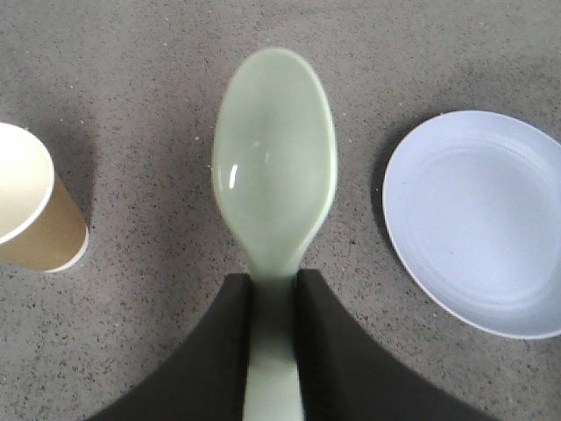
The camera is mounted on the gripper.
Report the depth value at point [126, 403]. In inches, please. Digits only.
2.5
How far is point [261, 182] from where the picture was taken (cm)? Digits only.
12.6
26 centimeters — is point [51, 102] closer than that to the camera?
no
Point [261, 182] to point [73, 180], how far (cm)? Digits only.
34.4
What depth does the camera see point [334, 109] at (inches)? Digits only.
18.5
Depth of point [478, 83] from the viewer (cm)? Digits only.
50.1
